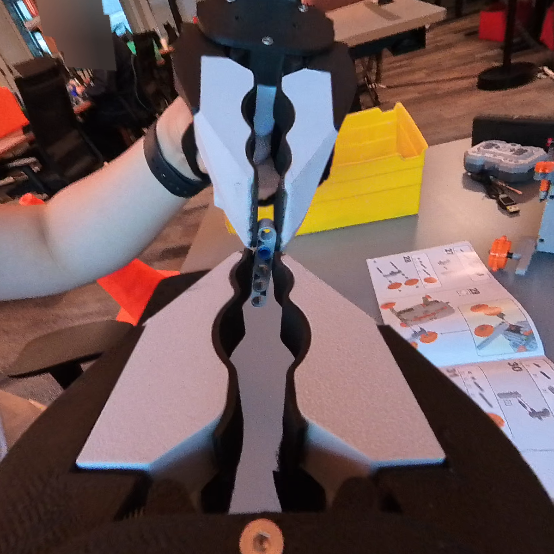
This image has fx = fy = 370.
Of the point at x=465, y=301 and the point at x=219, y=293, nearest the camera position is the point at x=219, y=293.
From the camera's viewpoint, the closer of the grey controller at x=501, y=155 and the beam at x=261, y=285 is the beam.
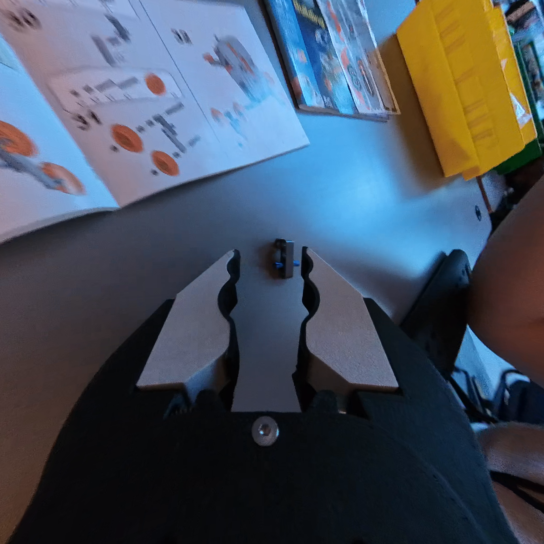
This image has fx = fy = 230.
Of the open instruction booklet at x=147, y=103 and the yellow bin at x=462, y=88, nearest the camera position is the open instruction booklet.
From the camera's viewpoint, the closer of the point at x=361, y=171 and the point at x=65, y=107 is the point at x=65, y=107.
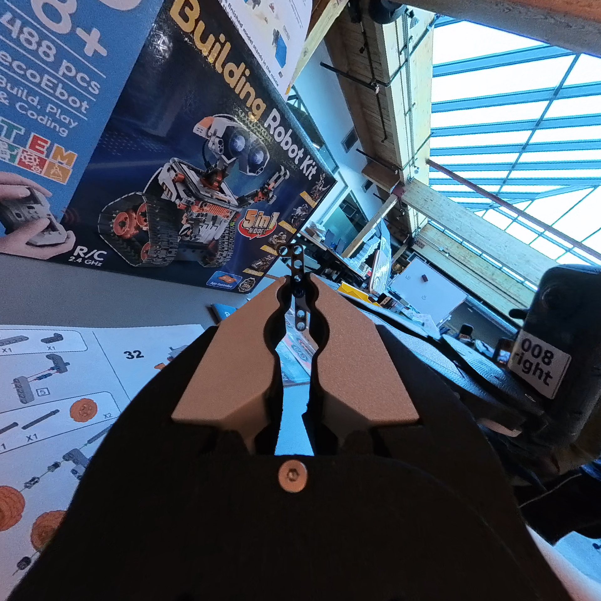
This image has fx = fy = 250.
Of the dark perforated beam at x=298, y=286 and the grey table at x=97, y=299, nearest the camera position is the dark perforated beam.
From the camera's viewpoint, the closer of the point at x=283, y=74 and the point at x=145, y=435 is the point at x=145, y=435.
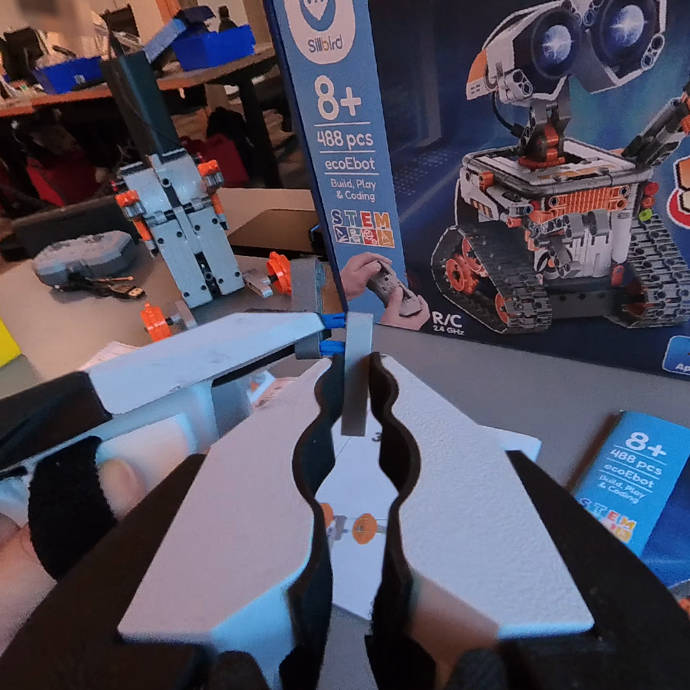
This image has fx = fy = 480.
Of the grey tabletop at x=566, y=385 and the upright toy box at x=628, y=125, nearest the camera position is the upright toy box.
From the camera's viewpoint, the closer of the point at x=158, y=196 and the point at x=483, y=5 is the point at x=483, y=5.
